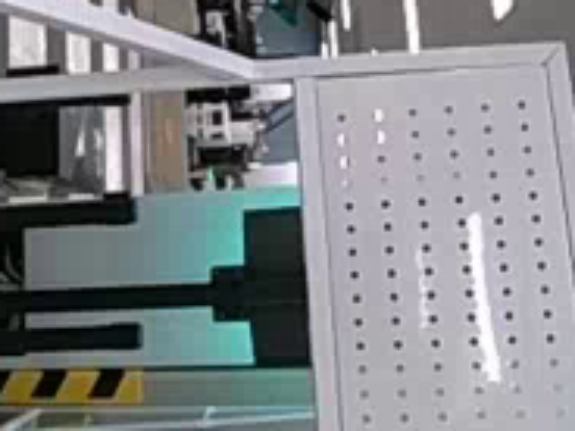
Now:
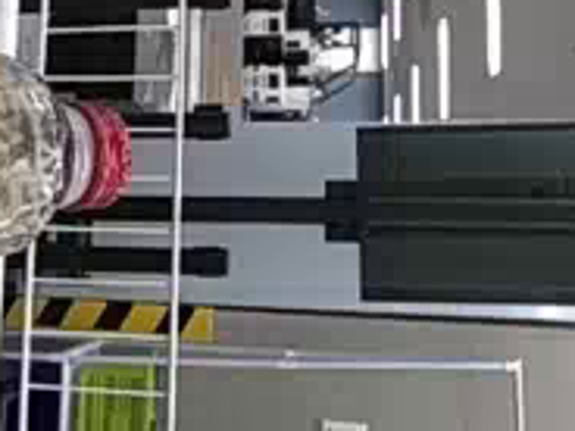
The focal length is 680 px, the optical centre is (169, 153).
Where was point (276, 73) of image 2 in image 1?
[219, 110]
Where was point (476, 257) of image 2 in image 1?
hidden
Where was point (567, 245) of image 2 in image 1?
hidden
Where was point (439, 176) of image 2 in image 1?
hidden
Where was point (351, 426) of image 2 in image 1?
out of view
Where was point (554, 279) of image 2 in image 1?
hidden
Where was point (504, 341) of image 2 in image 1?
hidden
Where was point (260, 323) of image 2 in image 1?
[186, 380]
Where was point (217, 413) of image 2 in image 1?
out of view
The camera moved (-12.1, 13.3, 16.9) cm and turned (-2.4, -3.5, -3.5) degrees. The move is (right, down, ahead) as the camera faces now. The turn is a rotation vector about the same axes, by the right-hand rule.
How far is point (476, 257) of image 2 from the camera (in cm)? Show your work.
In image 1: hidden, so can't triangulate
Depth ≈ 118.0 cm
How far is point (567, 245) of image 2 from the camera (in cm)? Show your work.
In image 1: hidden, so can't triangulate
Depth ≈ 115.3 cm
